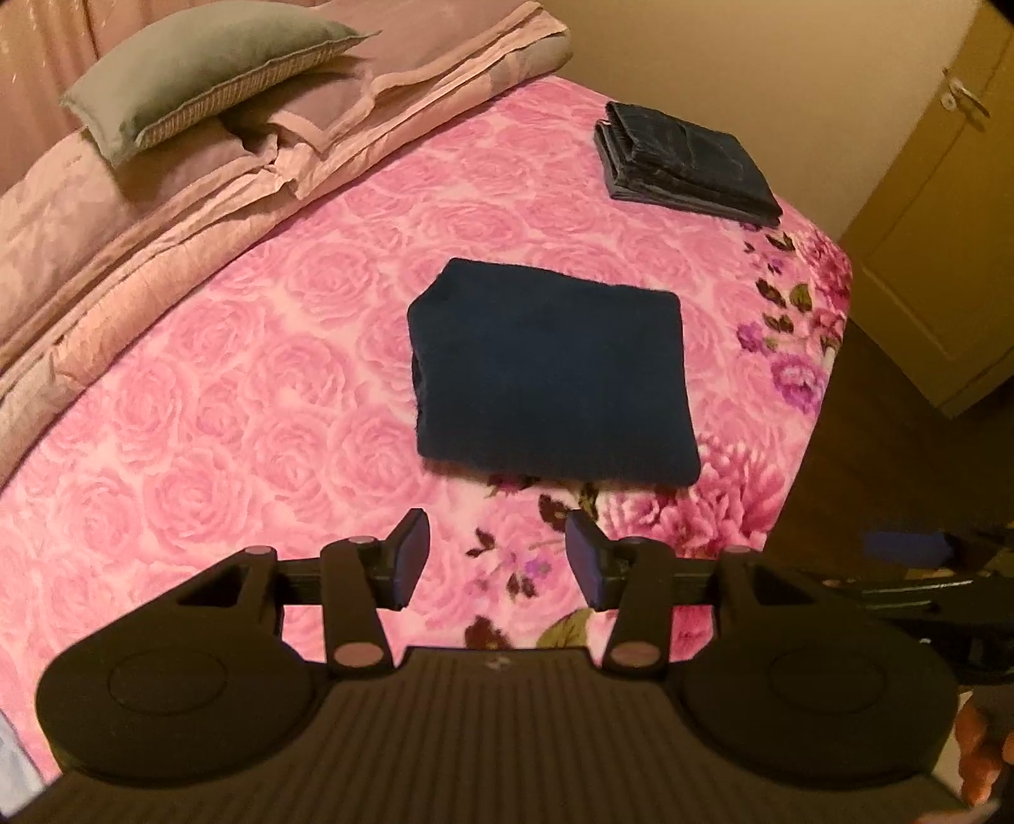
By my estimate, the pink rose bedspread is 480 millimetres from the camera.
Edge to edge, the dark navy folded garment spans 292 millimetres.
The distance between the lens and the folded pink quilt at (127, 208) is 407 millimetres.
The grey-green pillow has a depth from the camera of 377 millimetres.
